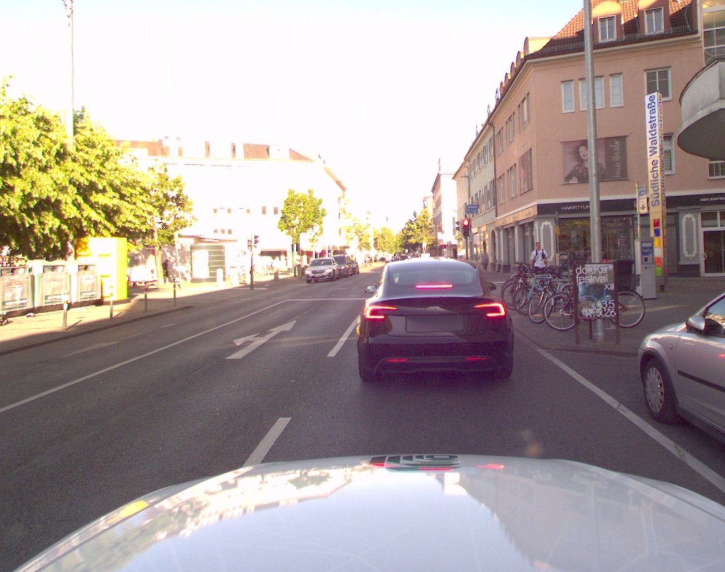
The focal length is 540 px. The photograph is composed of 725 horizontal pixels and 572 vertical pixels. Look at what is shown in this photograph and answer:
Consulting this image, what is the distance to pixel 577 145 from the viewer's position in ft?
83.4

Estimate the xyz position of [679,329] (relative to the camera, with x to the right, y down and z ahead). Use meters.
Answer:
(2.63, 0.35, 4.29)

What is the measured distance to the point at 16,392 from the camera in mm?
7166

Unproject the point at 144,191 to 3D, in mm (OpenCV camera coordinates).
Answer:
(-9175, -4023, 23572)

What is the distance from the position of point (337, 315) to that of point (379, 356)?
8031 millimetres

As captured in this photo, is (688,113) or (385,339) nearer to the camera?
(385,339)

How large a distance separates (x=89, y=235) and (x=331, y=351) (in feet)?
52.0

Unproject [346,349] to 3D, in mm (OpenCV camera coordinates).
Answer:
(-233, 995, 8855)

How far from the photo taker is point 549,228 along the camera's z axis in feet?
86.0

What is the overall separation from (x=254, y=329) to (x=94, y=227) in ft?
41.7

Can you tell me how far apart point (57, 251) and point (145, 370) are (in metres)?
15.1

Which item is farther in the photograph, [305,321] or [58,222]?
[58,222]

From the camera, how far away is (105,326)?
14470 mm

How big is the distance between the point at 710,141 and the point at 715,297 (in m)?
9.09

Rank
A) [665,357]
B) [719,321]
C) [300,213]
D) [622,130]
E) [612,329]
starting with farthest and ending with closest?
[300,213]
[622,130]
[612,329]
[665,357]
[719,321]

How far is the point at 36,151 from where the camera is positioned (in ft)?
55.0

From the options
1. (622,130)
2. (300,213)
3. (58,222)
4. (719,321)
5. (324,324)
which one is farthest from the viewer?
(300,213)

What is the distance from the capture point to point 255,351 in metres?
8.92

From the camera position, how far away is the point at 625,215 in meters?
25.0

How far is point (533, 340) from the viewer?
895cm

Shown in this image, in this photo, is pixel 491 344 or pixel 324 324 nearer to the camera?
pixel 491 344

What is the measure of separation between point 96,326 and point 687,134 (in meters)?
14.4

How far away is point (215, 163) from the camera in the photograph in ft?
265
